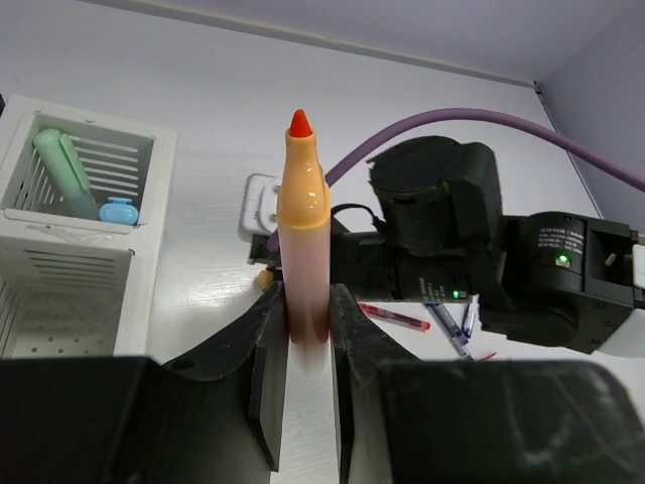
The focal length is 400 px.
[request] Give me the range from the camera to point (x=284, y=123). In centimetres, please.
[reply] Its depth is about 51.8 cm.
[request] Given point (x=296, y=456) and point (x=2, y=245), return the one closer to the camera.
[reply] Point (x=2, y=245) sits closer.
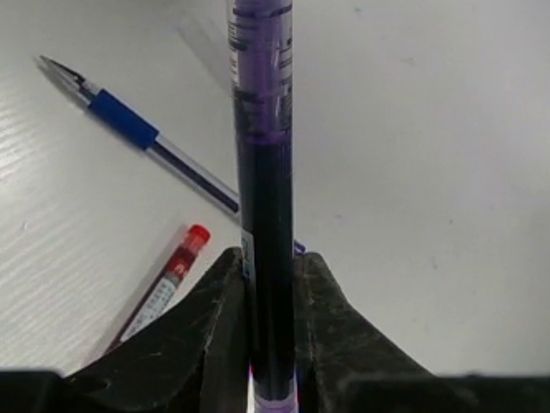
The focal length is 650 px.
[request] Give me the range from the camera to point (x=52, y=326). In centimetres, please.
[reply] Its depth is about 23.4 cm.
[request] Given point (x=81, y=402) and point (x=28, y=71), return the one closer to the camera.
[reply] Point (x=81, y=402) sits closer.
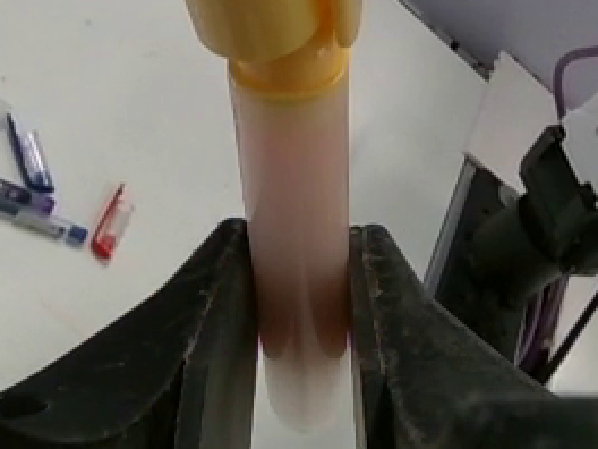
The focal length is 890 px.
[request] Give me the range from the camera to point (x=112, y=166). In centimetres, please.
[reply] Its depth is about 50.8 cm.
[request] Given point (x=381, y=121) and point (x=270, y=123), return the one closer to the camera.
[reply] Point (x=270, y=123) sits closer.
